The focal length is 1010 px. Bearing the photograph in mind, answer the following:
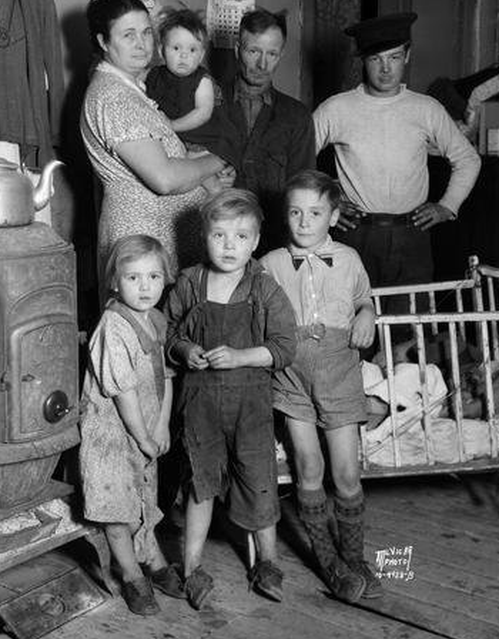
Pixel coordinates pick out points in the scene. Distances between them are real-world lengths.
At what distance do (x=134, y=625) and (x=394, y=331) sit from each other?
7.04ft

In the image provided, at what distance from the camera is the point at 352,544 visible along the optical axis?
130 inches

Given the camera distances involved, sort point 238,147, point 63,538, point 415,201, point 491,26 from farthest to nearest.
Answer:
point 491,26, point 415,201, point 238,147, point 63,538

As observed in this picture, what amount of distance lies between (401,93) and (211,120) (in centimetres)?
117

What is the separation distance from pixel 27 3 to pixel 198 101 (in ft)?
2.67

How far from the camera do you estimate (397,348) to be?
4044 mm

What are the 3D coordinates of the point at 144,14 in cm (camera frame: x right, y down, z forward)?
(-34, -99, 327)

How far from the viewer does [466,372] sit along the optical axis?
13.2 feet

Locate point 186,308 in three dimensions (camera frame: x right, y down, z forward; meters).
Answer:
(-0.20, -0.03, 3.16)

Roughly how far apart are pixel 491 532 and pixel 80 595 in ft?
5.02

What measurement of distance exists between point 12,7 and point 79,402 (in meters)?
1.64

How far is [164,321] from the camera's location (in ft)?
10.4

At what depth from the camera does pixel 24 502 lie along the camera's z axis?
2952 mm

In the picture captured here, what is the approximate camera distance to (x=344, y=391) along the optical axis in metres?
3.27

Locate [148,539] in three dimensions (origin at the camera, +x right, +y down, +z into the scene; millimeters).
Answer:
(-320, 701, 3253)

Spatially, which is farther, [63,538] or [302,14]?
[302,14]

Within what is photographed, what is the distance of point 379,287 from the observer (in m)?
4.38

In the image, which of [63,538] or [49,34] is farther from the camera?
[49,34]

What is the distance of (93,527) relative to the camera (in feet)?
10.3

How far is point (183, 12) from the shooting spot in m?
3.53

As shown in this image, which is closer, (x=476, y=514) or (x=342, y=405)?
(x=342, y=405)

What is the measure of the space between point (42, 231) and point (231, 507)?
1032mm

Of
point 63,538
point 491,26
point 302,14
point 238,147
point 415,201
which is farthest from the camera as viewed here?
point 491,26
